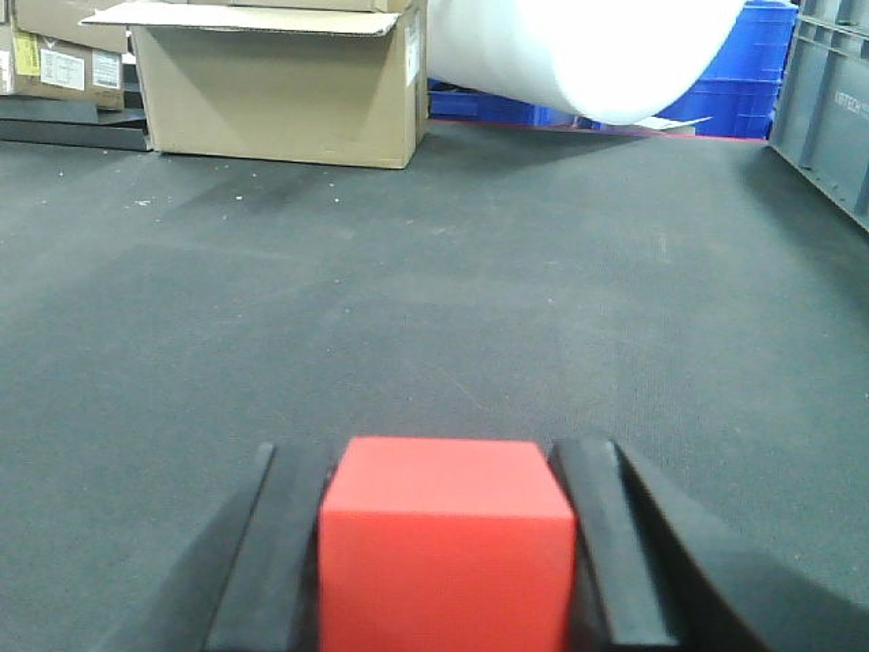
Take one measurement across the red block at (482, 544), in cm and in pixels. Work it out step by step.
Physical size ≈ 3.3 cm
Edges: (319, 544), (575, 544)
Size in the image = 575 - 319 = 256 px
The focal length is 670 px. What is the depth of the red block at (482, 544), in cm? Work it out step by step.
Distance from the camera = focal length · physical size / size in the image = 670 · 3.3 / 256 = 8.6 cm
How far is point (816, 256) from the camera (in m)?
0.814
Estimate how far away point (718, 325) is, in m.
0.666
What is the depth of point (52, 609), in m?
0.377
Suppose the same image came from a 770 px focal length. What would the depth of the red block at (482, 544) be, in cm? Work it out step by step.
Distance from the camera = focal length · physical size / size in the image = 770 · 3.3 / 256 = 9.9 cm
